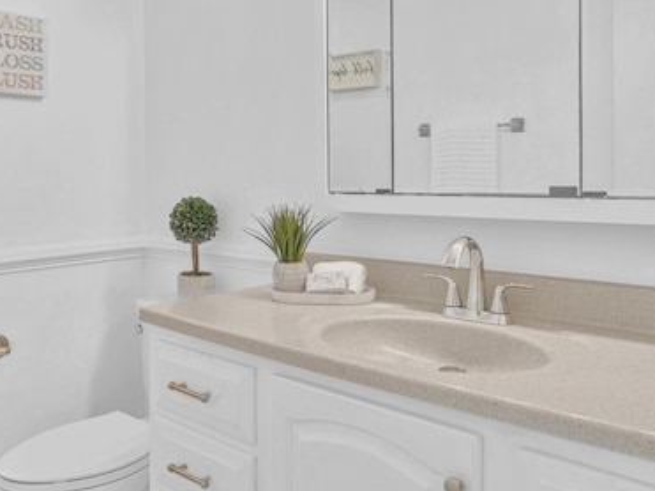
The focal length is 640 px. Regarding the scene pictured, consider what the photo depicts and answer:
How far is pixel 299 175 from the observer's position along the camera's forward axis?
1945 millimetres

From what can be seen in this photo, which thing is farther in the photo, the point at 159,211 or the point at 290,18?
the point at 159,211

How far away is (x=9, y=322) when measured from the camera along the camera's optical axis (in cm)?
205

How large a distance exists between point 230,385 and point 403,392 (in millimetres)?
415

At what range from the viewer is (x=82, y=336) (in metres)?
2.28

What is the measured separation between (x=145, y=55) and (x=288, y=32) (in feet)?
2.48

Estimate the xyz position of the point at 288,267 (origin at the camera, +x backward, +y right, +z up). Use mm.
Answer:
(-1718, -107, -56)

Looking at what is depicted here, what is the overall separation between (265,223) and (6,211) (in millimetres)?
862

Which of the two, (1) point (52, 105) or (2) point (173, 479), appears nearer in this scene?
(2) point (173, 479)

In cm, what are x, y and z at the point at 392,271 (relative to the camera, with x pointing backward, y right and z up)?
(-175, 17, -6)

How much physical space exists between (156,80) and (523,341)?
5.38 feet

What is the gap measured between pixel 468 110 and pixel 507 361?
573mm

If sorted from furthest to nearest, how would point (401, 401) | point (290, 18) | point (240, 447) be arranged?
point (290, 18) > point (240, 447) > point (401, 401)

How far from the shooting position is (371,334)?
1.53m

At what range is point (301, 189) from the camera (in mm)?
1947

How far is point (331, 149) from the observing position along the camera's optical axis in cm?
181

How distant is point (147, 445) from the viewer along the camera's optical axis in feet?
5.98

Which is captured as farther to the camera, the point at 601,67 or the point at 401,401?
the point at 601,67

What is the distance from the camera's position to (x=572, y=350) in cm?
128

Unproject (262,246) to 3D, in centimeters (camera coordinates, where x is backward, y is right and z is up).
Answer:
(-205, -21, 0)

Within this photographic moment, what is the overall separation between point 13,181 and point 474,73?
148 centimetres

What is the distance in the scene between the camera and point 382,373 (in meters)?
1.11

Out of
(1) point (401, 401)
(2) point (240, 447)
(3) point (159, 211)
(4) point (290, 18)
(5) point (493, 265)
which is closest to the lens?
(1) point (401, 401)
